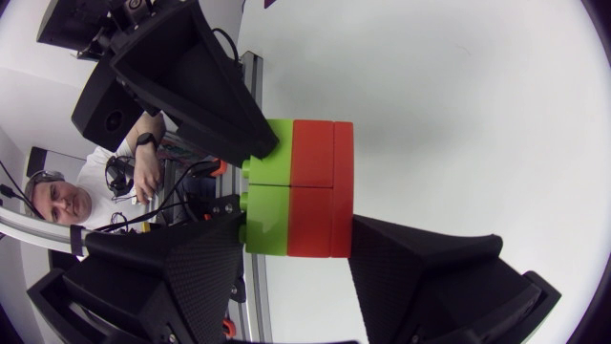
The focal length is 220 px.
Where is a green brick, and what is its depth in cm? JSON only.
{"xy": [263, 204], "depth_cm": 11.0}
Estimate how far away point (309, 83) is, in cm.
29.9
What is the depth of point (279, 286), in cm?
26.5
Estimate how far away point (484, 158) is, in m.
0.137
